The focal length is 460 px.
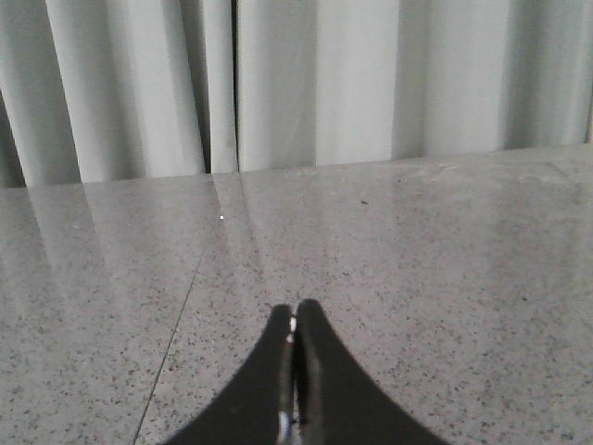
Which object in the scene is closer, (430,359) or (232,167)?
(430,359)

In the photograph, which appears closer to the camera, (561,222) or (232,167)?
(561,222)

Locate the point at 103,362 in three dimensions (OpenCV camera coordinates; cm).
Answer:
(-11.5, 9.1, 27.8)

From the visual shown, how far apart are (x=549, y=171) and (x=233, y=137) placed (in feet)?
1.41

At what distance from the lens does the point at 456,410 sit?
8.82 inches

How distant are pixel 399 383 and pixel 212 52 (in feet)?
1.71

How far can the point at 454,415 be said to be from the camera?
0.22 meters

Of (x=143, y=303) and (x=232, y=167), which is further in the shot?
(x=232, y=167)

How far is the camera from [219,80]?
641 mm

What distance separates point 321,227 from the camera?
458 mm

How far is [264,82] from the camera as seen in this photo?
0.65 meters

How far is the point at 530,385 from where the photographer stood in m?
0.24

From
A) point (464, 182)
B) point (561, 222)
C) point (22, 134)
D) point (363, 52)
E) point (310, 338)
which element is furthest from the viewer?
point (22, 134)

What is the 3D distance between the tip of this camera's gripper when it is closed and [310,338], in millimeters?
25

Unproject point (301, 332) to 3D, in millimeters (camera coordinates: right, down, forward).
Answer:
(2, 25, 95)

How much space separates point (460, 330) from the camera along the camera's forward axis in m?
0.28

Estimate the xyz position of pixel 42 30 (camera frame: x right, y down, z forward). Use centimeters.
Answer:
(-36.6, -26.4, 66.9)

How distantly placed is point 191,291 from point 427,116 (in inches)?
19.37

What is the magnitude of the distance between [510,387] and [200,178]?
522mm

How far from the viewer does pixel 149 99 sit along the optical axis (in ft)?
2.15

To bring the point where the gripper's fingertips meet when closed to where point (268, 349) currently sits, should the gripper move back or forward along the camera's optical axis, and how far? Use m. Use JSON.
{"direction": "back", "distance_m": 0.028}

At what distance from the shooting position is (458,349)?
267 millimetres

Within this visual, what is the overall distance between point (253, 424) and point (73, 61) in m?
0.69

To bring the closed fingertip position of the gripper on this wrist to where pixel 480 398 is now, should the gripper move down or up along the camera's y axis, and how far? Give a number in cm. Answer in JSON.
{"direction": "down", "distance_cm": 6.1}

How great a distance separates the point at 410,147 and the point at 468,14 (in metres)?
0.20

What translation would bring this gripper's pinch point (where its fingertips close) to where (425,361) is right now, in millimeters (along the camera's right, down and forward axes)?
(71, 52, 142)

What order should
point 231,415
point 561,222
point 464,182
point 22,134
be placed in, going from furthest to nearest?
point 22,134, point 464,182, point 561,222, point 231,415
